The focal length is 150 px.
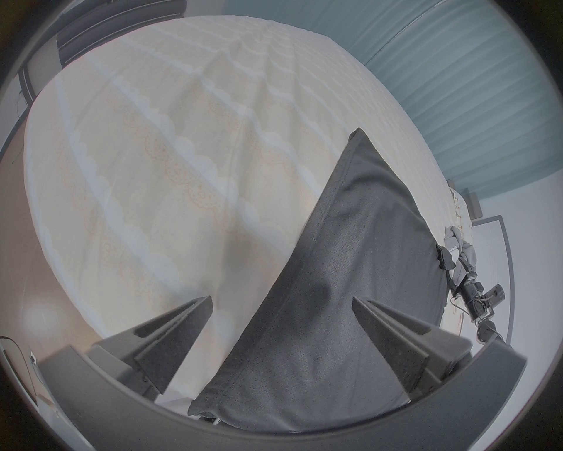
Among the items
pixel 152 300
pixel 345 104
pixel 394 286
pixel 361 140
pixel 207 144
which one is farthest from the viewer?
pixel 345 104

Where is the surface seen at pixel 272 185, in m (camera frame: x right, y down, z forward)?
(-0.007, -0.035, 0.134)

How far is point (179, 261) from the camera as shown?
9.2 centimetres

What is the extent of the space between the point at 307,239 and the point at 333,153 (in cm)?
12.5

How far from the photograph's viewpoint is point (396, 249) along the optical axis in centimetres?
19.3

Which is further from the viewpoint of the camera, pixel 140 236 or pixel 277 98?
pixel 277 98

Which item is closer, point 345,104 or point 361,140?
point 361,140

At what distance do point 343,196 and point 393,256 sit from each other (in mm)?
122

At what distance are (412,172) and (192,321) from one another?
1.709ft

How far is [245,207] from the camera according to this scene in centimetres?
12.0

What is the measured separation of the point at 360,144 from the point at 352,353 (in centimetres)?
28.3

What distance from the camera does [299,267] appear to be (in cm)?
12.5

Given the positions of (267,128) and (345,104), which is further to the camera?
(345,104)

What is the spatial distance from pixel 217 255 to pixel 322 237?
0.308 feet

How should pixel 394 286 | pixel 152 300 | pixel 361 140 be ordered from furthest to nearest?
pixel 361 140, pixel 394 286, pixel 152 300

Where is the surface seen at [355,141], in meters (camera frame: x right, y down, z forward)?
(0.115, -0.128, 0.202)

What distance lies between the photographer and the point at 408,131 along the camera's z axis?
1.554 feet

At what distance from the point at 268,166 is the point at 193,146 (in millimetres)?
70

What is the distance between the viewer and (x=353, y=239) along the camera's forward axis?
157mm

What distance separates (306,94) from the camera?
0.634 ft

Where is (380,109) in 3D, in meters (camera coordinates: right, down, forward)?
(0.315, -0.362, 0.354)

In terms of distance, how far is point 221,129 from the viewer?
12.4 centimetres

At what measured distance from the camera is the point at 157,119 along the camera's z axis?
0.10m
